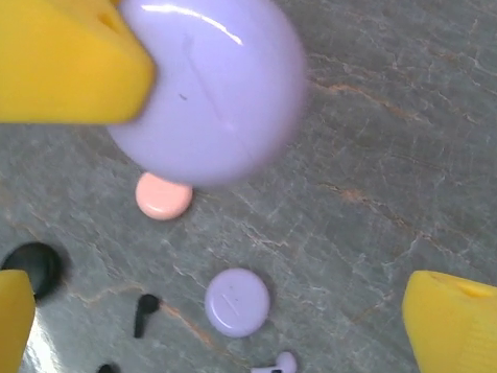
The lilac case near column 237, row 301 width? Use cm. Something like 4.8 cm.
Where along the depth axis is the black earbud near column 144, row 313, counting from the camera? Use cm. Maybe 32.0 cm.
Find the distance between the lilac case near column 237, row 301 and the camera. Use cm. I'd say 30.3 cm.
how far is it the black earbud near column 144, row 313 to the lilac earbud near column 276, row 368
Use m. Roughly 0.107 m.
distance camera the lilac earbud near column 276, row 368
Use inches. The depth is 11.3 in.
